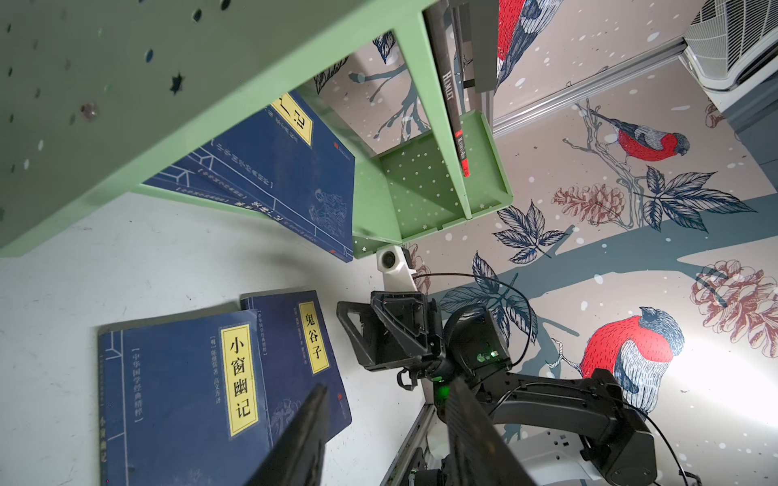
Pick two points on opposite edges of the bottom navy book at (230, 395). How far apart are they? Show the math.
Physical size ≈ 25.8 cm
Endpoints: (99, 427), (337, 369)
Size in the image = √((337 - 99)² + (427 - 369)²) = 245 px
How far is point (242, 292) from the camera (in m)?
0.326
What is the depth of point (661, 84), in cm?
75.7
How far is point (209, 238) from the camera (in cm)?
30.7
